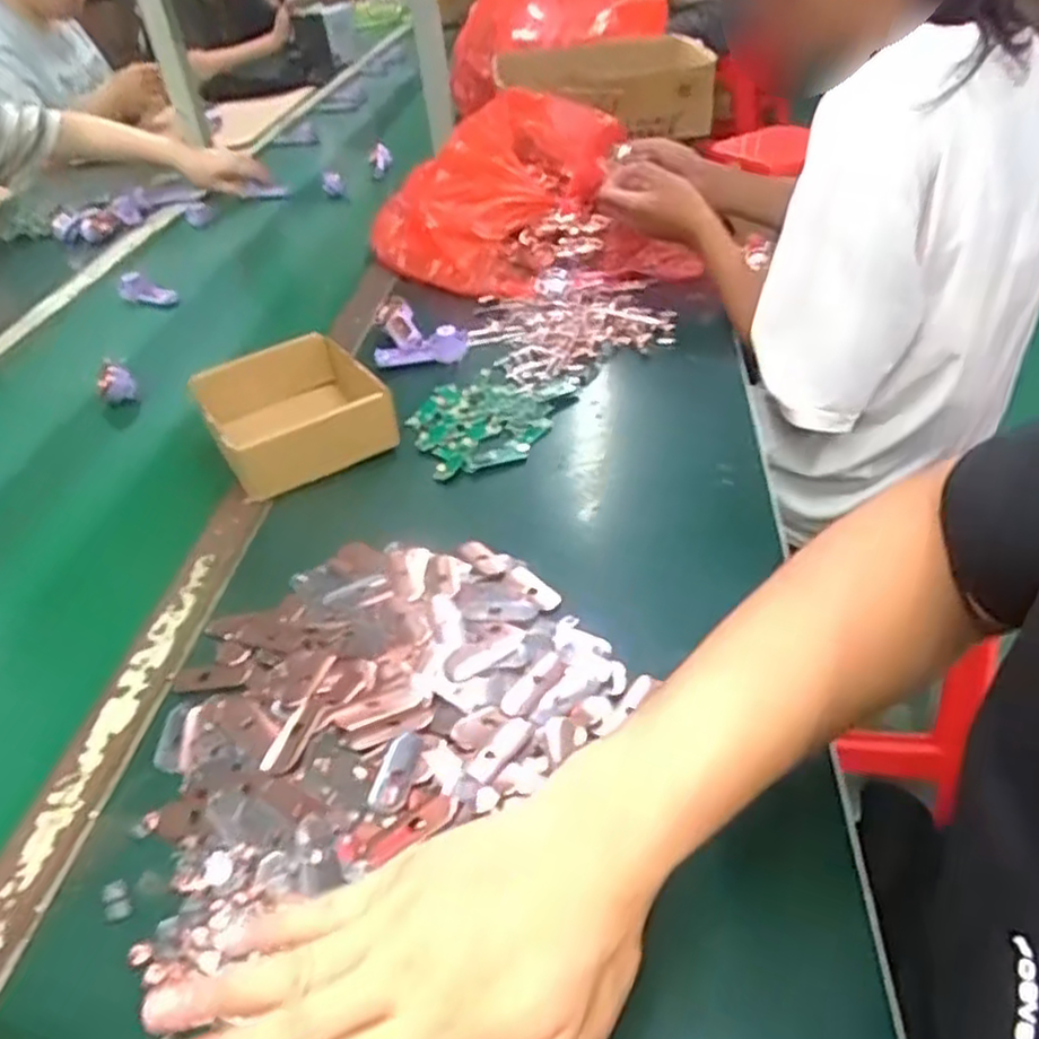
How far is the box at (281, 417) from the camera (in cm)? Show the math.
Endpoints: (216, 445), (379, 379)
Actual size ≈ 15.7 cm
Size in the image = √((379 − 216)² + (445 − 379)²) = 176 px
Focal length ≈ 850 px
Distance from the camera = focal length × actual size / size in the image = 850 × 15.7 / 176 = 75.8 cm
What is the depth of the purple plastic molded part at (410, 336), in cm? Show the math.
Endpoints: (374, 351), (467, 351)
Actual size ≈ 9.7 cm
Size in the image = 467 − 374 = 93 px
Distance from the camera = focal length × actual size / size in the image = 850 × 9.7 / 93 = 88.7 cm
